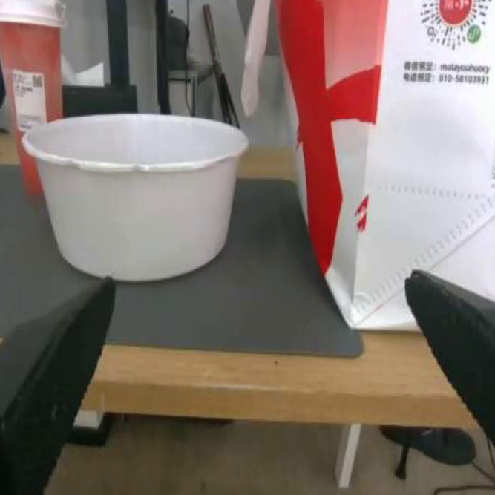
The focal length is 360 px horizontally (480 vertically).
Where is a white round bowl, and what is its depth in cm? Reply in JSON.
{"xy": [137, 191], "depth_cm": 30.1}
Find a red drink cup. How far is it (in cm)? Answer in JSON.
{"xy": [27, 69], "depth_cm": 46.4}
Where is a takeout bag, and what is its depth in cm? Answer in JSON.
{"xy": [453, 144], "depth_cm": 26.4}
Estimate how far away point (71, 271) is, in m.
0.36
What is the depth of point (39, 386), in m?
0.08
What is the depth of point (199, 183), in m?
0.32
